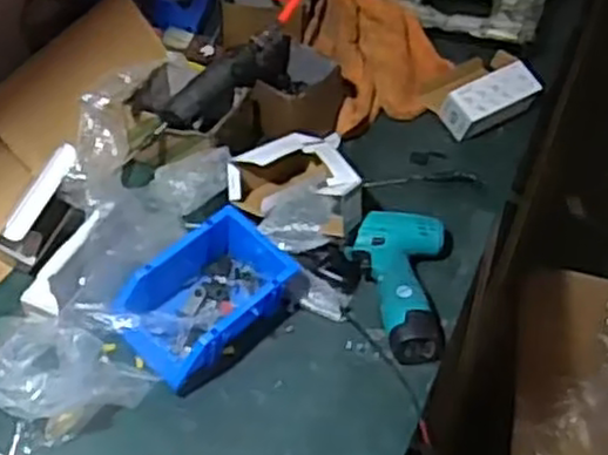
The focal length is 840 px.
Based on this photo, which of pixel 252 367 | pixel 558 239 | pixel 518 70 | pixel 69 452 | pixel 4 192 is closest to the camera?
pixel 69 452

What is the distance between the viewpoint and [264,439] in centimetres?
87.0

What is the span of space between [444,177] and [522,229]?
76.5cm

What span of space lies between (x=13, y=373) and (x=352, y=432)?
359 millimetres

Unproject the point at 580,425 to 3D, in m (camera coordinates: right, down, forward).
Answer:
(0.490, 0.350, 1.500)

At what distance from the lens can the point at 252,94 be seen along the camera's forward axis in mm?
1099

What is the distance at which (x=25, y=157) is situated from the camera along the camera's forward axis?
3.426ft

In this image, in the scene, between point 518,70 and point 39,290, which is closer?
point 39,290

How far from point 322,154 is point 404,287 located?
0.685 ft

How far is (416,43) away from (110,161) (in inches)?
18.47

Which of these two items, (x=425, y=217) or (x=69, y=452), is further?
(x=425, y=217)

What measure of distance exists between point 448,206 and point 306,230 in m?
0.195

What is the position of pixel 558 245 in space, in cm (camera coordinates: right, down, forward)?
(49.9, 3.6, 165.1)

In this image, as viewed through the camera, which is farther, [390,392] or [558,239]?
[558,239]

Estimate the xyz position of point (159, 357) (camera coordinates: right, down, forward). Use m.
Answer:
(-0.152, 0.136, 0.889)

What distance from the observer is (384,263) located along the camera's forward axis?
3.184 feet

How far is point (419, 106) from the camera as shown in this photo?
1.206m

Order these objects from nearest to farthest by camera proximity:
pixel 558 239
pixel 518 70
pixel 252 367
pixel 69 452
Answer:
pixel 69 452
pixel 252 367
pixel 518 70
pixel 558 239

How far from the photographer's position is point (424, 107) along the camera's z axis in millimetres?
1216

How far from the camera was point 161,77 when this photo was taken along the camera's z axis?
1.152 meters

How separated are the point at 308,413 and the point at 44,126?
491mm

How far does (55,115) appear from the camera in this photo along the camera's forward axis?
1064 mm

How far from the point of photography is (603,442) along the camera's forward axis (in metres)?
1.454
